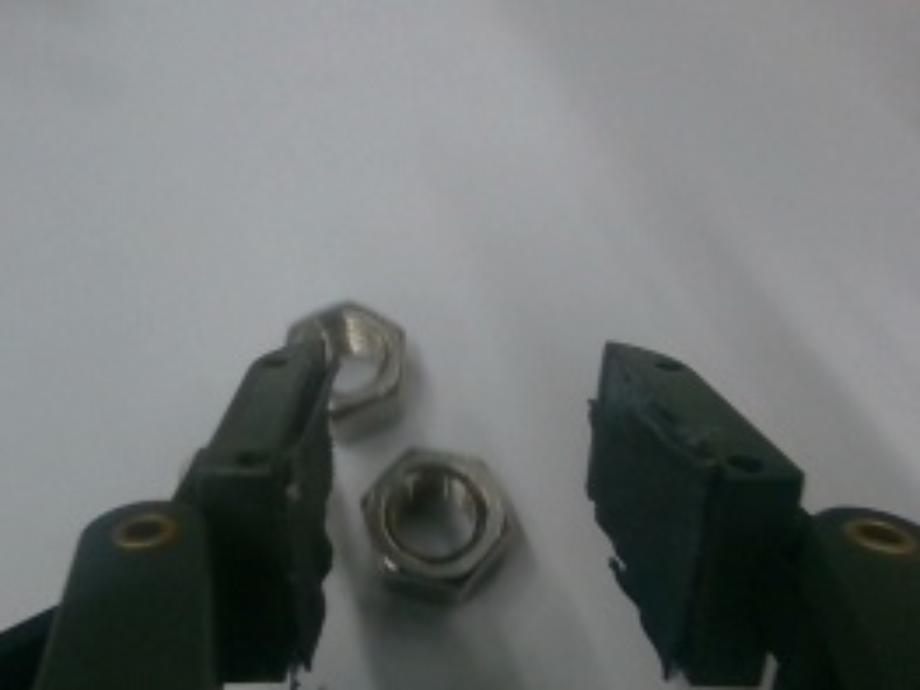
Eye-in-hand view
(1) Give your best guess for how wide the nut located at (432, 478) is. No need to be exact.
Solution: around 24 mm
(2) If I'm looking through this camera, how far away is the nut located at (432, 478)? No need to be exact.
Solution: around 128 mm
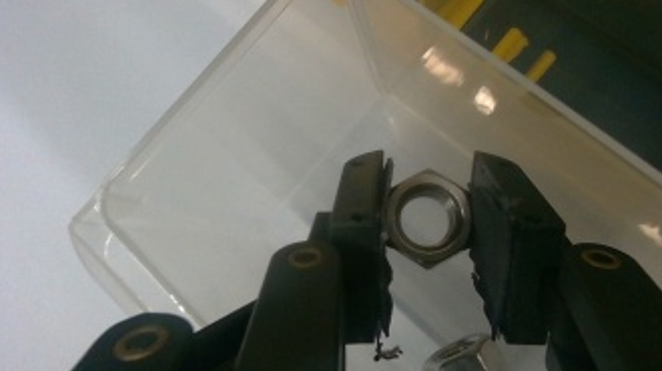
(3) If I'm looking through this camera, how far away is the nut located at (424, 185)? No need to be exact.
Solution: around 89 mm
